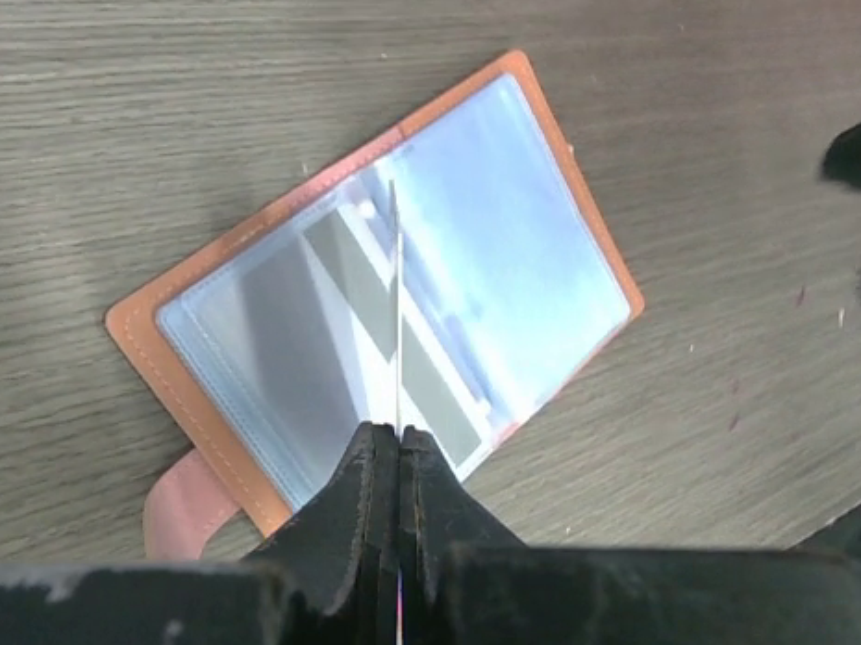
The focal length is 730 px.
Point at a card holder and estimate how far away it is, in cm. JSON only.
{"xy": [260, 341], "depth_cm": 19.0}
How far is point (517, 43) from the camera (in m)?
0.243
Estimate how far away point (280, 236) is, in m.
0.193
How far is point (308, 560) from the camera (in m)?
0.080
